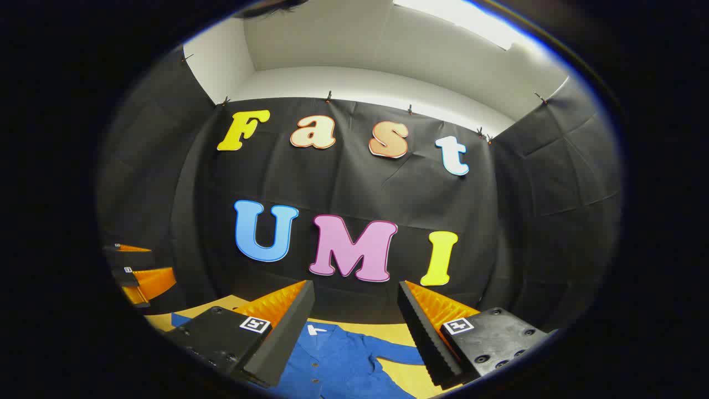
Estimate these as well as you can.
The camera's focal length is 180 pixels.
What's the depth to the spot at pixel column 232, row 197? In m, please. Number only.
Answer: 0.722
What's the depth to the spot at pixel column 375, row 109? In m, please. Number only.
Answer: 0.946
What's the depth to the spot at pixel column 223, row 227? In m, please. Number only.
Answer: 0.695
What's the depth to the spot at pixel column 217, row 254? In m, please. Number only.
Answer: 0.674
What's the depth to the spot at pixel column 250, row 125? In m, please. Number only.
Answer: 0.786
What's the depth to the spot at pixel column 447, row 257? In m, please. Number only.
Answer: 0.733
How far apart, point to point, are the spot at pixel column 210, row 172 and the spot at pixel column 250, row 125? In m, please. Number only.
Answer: 0.375
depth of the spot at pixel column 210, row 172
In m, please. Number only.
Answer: 0.682
